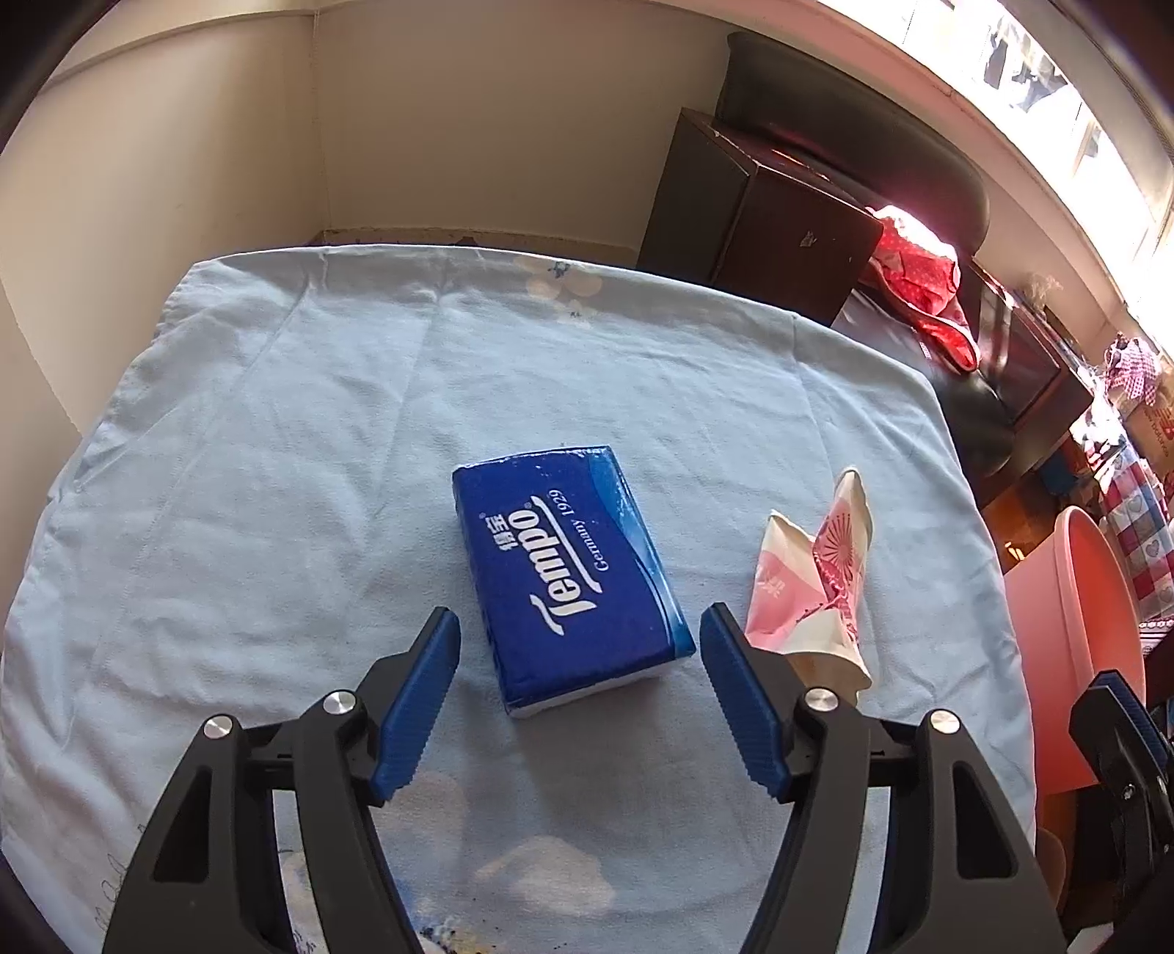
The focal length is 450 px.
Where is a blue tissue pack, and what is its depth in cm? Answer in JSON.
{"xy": [580, 610], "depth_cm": 11.3}
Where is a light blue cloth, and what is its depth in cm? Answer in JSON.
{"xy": [250, 531], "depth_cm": 13.2}
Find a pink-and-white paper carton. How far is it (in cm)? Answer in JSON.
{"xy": [808, 624], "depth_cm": 11.1}
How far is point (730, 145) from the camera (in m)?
0.43
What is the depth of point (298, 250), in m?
0.20
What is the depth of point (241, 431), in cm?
15.3
